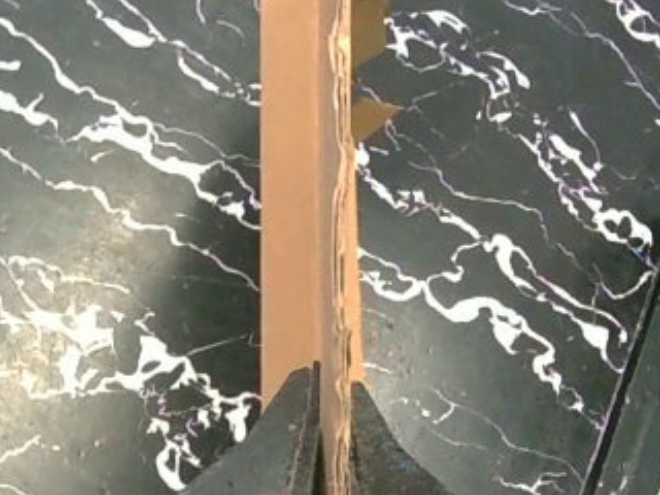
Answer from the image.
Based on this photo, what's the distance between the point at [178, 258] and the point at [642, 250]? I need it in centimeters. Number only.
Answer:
29.1
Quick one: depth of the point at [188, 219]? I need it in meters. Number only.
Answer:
0.415
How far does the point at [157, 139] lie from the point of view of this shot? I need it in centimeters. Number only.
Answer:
42.3
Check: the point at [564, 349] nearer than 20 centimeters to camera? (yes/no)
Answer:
no
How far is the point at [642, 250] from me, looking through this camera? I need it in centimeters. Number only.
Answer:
50.7
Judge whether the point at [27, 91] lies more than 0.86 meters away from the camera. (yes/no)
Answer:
no
